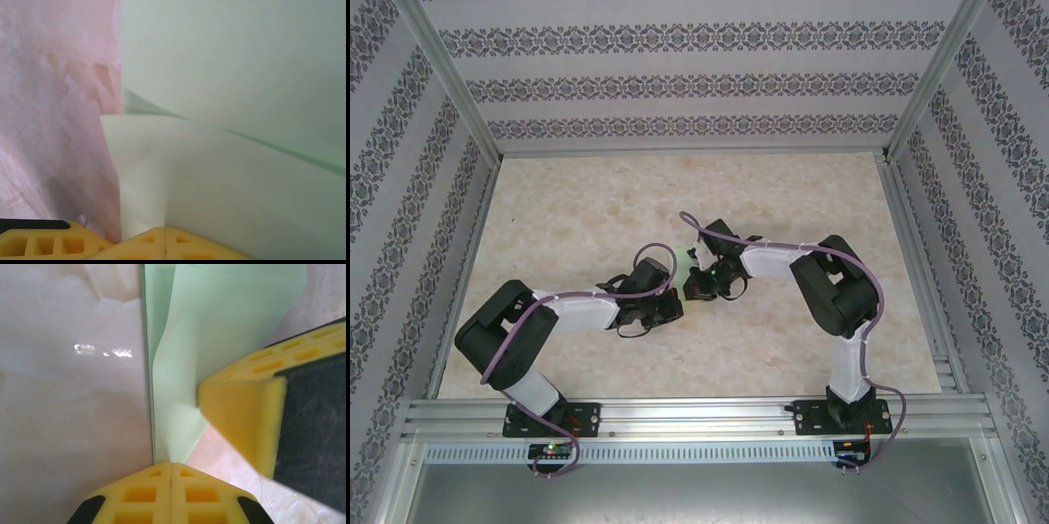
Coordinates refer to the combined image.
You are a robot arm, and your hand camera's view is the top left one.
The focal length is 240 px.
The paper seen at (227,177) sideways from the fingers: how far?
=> Looks like 17 millimetres right.
